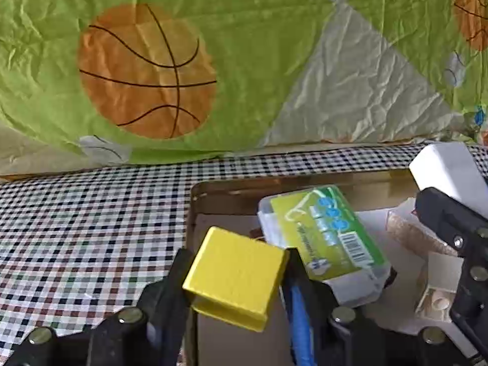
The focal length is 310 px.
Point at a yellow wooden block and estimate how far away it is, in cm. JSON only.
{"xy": [236, 278], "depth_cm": 9.2}
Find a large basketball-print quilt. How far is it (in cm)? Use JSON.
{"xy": [146, 14], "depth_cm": 28.0}
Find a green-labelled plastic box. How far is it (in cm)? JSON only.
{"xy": [326, 238], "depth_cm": 14.6}
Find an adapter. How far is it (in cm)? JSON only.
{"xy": [453, 176], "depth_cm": 11.8}
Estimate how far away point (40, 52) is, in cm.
26.5
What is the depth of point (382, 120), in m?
0.408
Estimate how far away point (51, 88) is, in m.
0.287
